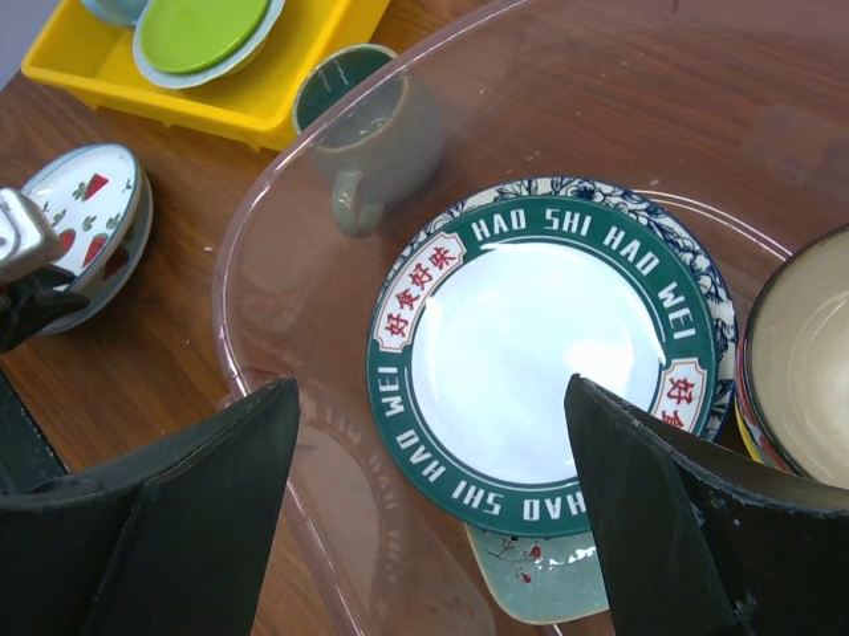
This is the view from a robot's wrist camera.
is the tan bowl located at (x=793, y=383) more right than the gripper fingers Yes.
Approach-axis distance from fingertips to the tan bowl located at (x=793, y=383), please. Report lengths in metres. 0.040
